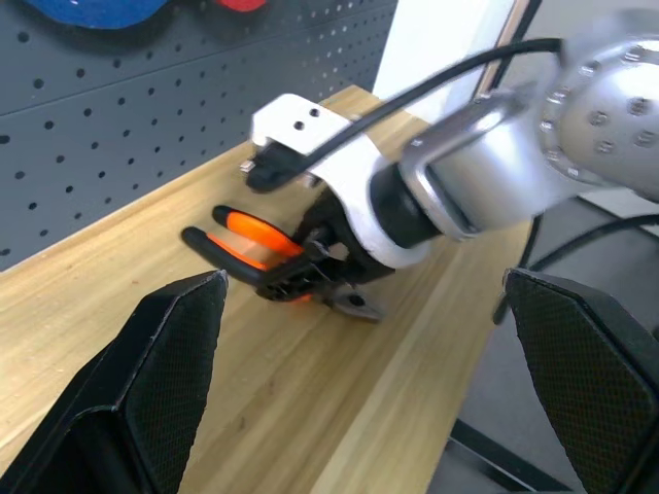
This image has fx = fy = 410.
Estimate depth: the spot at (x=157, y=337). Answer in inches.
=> around 2.7 inches
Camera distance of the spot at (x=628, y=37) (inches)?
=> around 5.4 inches
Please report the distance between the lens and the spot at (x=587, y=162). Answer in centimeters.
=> around 15.8 centimeters
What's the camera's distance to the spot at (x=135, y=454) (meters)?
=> around 0.060 meters
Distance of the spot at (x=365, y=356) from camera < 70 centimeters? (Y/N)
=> Y
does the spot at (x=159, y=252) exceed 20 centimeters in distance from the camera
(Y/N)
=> Y
